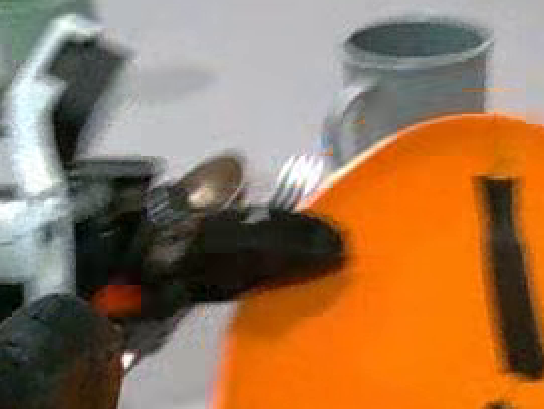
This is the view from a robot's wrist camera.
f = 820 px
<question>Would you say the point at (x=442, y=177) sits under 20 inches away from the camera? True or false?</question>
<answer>true</answer>
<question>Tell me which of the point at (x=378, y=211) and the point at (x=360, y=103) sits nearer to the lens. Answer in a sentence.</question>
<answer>The point at (x=378, y=211) is nearer the lens.</answer>
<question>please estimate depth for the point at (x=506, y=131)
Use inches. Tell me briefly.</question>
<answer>Roughly 13.2 inches.</answer>
